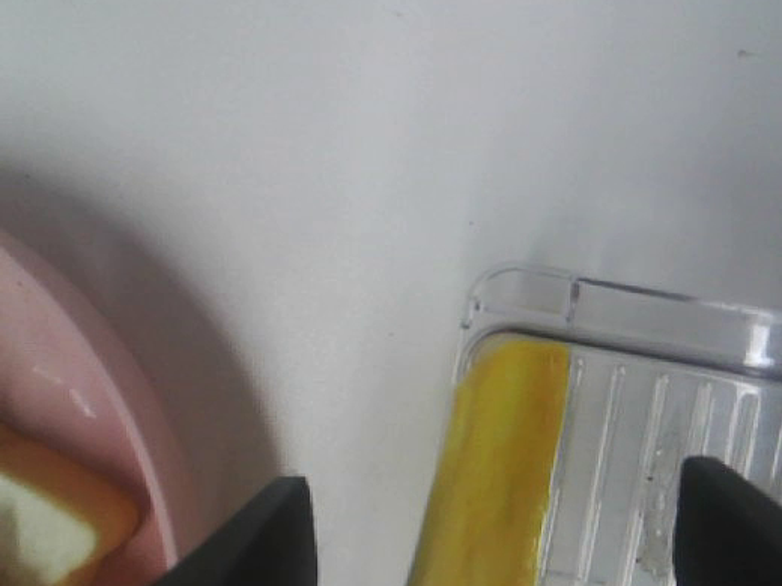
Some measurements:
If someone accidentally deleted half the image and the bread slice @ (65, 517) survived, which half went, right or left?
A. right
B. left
A.
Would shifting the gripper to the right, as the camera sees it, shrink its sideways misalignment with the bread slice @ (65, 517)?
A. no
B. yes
A.
